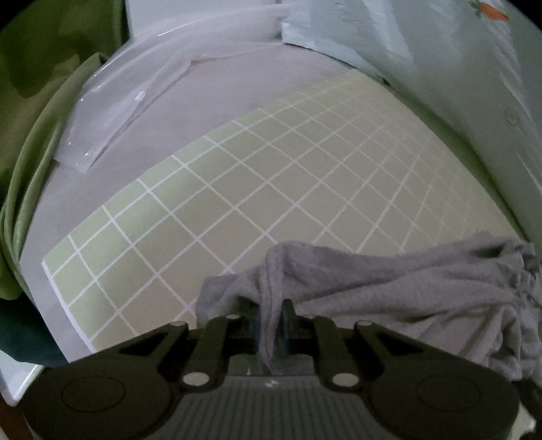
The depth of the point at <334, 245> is 10.2 in.
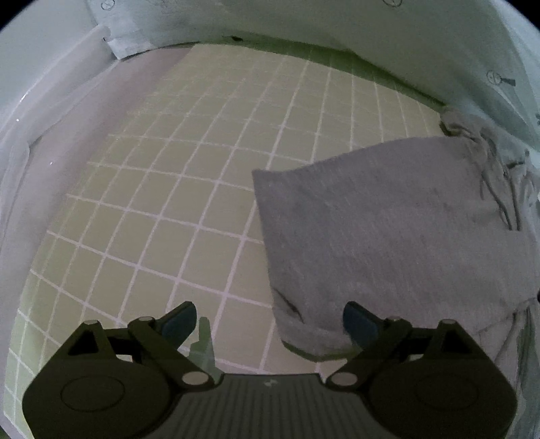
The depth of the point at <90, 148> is 9.4 in.
